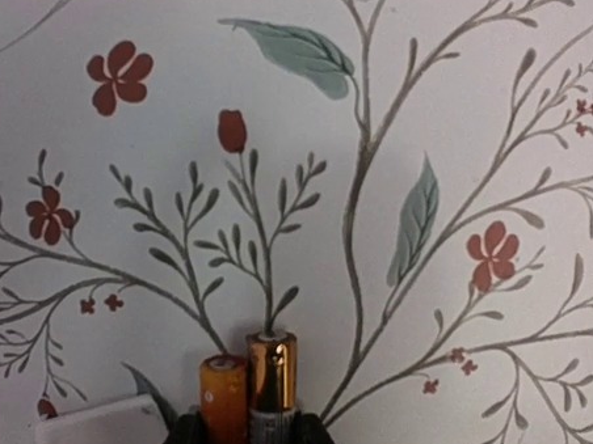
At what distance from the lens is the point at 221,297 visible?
0.095 metres

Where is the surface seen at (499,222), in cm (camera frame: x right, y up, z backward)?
(4.8, 0.0, -9.9)

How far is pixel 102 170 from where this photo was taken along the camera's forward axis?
0.092 metres

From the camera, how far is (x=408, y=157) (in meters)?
0.097

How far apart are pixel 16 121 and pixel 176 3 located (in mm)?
48

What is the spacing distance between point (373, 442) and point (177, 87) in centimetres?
9.5

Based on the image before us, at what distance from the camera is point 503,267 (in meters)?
0.100

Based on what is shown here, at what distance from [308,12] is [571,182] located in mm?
78

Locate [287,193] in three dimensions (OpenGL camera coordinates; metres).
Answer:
(-0.002, 0.006, -0.095)

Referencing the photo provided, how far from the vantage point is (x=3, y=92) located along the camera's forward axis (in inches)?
3.51

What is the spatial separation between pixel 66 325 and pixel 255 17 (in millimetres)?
84

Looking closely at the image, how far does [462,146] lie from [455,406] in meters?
0.063

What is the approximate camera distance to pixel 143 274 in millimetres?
94

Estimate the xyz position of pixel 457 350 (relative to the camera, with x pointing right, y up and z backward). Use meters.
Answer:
(0.039, -0.031, -0.100)

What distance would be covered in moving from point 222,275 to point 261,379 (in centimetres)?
2.4

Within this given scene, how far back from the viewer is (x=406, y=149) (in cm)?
9.7

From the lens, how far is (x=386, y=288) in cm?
9.8

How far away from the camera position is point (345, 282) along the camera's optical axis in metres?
0.097
